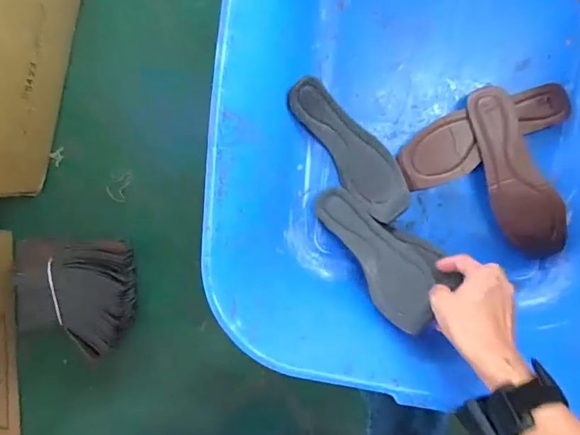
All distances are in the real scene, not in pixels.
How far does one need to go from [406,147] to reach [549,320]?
287mm

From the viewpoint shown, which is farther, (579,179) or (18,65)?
(18,65)

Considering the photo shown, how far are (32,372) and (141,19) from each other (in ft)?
2.92

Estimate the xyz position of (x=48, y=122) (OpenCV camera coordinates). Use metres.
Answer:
(-0.538, -0.212, 1.002)

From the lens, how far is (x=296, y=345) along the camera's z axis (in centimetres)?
51.0

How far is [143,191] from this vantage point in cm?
108.2

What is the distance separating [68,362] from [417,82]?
1.06 metres

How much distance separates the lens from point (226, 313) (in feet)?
1.63

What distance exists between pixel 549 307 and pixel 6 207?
1.09 metres

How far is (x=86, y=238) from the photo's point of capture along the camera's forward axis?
43.15 inches

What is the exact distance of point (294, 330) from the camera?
20.57 inches

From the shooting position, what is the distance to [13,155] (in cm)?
93.0

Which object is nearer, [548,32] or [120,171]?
[548,32]

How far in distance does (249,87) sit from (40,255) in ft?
2.70

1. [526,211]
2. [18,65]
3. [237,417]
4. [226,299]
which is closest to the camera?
[226,299]

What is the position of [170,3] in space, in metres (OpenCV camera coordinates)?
(-0.262, -0.470, 1.007)

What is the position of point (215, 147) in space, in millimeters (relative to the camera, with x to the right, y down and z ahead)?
(-79, -73, 485)

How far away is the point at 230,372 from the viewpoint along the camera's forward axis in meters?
1.16

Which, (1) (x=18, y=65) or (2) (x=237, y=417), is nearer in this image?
(1) (x=18, y=65)

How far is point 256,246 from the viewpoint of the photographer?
580mm

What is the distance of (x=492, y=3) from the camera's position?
59.7 cm

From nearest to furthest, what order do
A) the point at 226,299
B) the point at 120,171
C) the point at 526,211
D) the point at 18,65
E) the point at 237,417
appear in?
the point at 226,299 < the point at 526,211 < the point at 18,65 < the point at 120,171 < the point at 237,417

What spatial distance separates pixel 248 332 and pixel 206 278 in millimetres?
76
